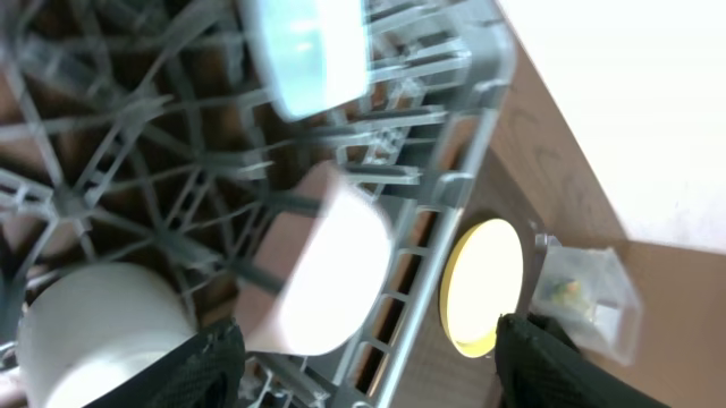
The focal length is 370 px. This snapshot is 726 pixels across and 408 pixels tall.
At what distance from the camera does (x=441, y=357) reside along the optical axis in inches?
18.73

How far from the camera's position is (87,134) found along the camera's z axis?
20.5 centimetres

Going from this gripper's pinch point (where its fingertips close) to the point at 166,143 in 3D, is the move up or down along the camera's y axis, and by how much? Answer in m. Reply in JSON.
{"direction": "up", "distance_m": 0.072}

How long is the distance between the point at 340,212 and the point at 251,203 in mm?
119

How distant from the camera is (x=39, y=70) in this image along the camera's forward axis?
188 mm

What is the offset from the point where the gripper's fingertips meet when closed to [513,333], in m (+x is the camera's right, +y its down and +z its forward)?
(0.037, -0.002, -0.005)

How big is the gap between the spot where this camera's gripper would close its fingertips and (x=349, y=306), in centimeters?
9.7

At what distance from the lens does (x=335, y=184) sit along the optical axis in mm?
186

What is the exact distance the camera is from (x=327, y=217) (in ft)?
0.565

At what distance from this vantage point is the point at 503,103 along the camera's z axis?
51.1 centimetres

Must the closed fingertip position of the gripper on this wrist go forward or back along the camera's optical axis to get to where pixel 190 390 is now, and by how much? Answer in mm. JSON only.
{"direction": "back", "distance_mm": 22}

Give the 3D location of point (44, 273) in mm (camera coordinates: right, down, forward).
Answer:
(-175, 38, 199)

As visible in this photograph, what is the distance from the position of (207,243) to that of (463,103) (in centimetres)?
24.2

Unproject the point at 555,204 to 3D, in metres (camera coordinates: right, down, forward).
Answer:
(0.344, -0.001, 0.666)

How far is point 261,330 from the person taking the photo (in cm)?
17.6

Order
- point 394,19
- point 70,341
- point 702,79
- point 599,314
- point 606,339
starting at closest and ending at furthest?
point 70,341 → point 394,19 → point 702,79 → point 606,339 → point 599,314

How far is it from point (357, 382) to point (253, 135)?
0.872ft

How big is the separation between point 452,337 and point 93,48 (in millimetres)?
454

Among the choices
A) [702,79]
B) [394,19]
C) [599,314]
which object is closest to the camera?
[394,19]

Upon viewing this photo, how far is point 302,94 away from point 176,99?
92mm

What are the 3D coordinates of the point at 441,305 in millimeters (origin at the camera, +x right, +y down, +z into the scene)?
(94, 125, 458)

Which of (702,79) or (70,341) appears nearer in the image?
(70,341)

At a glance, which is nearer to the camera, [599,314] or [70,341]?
[70,341]

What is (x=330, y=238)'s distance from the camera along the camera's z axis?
173 millimetres

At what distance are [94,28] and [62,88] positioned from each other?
38mm

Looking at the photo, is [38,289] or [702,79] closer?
[38,289]

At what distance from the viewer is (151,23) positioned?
0.218m
